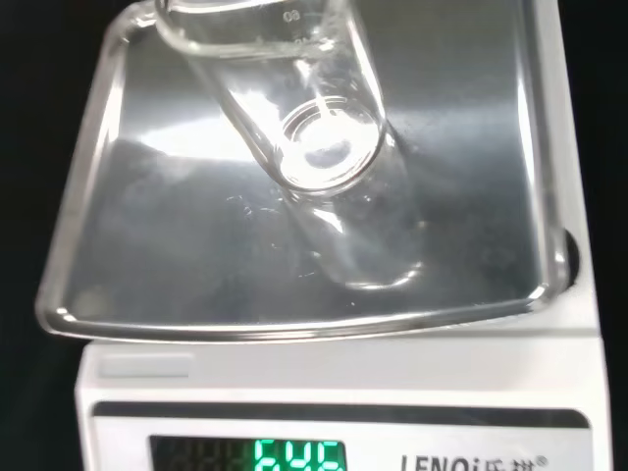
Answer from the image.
1. Give a pixel on the white electronic balance, and its distance along the optical axis in cm.
(x=324, y=393), 19.1 cm
2. Is point (x=151, y=359) more distant from the camera than 30 cm? Return a boolean.
false
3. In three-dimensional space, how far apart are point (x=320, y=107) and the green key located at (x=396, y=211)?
I can't tell, because I don't see any green key.
